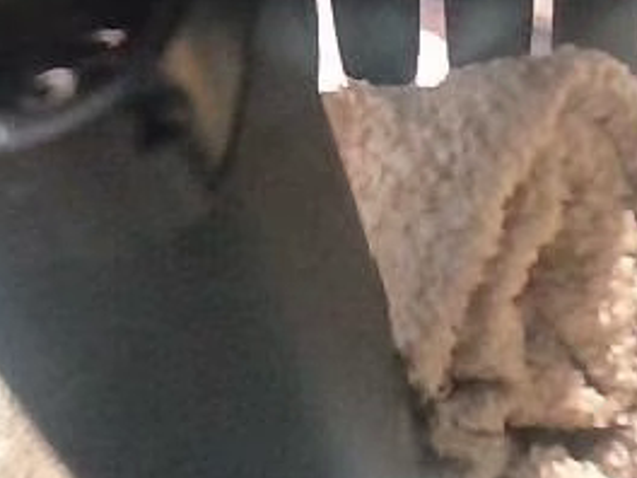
In camera coordinates, the spot at pixel (121,15) has a depth of 5.9 cm.
Measured from the camera, the spot at pixel (189,302) is 6.7 cm away.
The spot at pixel (189,387) appears at a camera distance of 7.3 cm.
From the viewpoint of this photo, the spot at pixel (54,334) is 6.8 cm away.
In this image, the depth of the spot at pixel (305,119) is roughly 7.1 cm.
The spot at pixel (121,15) lies at a distance from the spot at pixel (54,334) of about 2.8 cm.
Between the spot at pixel (189,387) and the spot at pixel (189,302), the distance is 1.0 cm.
